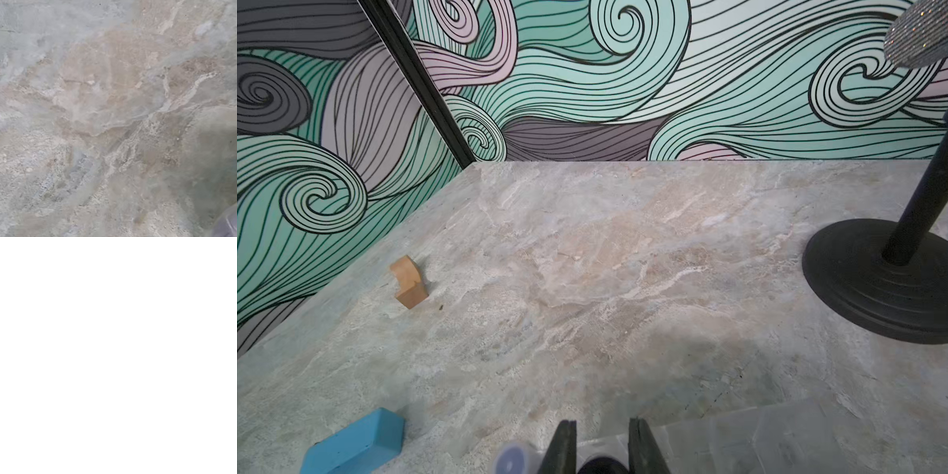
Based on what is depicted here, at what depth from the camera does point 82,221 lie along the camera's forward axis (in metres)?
0.28

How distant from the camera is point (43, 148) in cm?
32.2

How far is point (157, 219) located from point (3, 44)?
10.09 inches

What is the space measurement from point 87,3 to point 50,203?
0.26 m

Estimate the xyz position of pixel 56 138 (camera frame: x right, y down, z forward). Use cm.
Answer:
(-6.4, 2.1, 33.0)

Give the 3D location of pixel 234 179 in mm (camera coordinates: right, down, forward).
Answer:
(116, 60, 331)

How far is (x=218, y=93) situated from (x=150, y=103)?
3.22 inches

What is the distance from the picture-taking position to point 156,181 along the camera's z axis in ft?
1.04

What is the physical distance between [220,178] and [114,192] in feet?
0.36

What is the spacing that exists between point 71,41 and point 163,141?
16.2 centimetres

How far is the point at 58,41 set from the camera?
15.95 inches

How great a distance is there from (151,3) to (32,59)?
178 millimetres

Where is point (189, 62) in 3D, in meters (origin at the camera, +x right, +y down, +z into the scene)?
(0.083, -0.058, 0.414)

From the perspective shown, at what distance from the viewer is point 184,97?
1.254ft

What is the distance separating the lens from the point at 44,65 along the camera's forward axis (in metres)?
0.38

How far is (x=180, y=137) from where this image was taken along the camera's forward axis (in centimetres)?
35.1

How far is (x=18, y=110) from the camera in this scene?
343 millimetres

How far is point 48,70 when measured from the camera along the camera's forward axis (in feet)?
1.24
